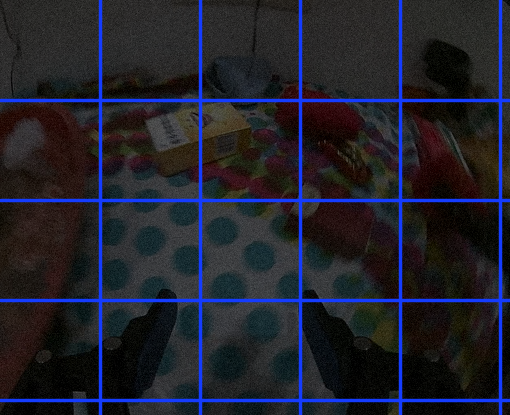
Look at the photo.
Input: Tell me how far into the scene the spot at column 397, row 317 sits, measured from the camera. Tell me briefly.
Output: 15.9 cm or so.
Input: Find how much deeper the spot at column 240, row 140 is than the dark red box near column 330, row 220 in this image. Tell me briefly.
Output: 5.2 cm farther.
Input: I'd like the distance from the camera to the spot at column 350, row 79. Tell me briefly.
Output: About 33.8 cm from the camera.
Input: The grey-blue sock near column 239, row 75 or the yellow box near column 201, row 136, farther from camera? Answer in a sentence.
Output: It's the grey-blue sock.
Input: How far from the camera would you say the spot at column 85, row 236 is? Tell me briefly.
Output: Looks like 16.6 cm.
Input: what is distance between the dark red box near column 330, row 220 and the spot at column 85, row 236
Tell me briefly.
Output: Straight line: 18.9 cm.
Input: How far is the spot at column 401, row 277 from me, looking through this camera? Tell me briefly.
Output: 18.1 cm or so.
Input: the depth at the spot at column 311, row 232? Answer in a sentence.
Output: The depth is 18.2 cm.
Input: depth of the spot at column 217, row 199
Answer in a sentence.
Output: The camera is 20.4 cm from the spot at column 217, row 199.
